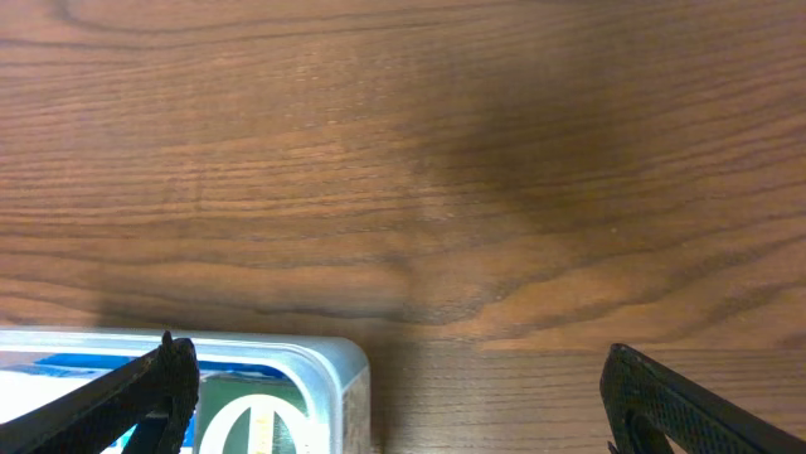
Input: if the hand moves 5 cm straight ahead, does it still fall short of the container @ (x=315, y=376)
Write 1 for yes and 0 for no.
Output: 0
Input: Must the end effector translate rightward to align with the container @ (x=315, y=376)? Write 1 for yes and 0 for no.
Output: 0
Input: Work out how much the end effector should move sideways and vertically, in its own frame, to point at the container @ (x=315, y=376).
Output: left 3.0 cm, then down 3.7 cm
